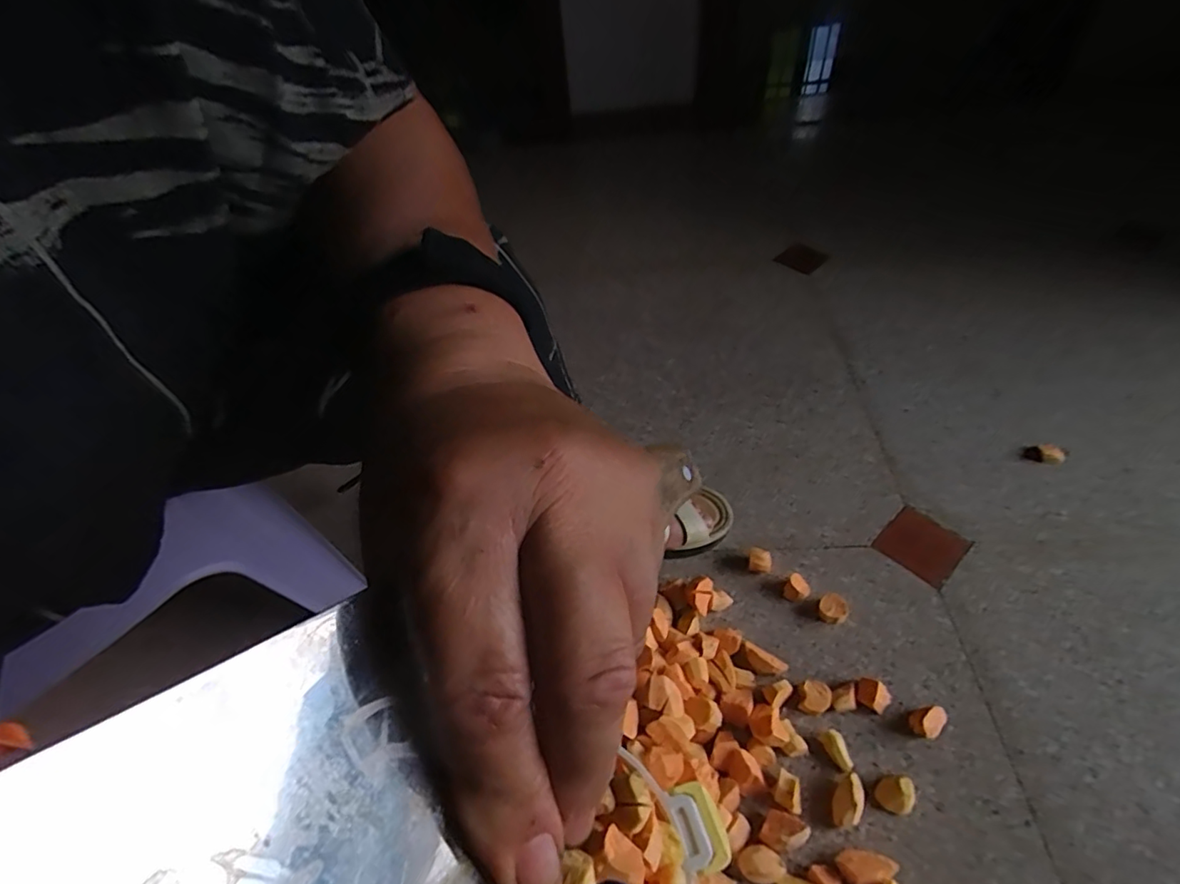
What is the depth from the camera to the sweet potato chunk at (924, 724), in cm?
53.4
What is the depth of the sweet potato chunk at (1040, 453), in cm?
72.2
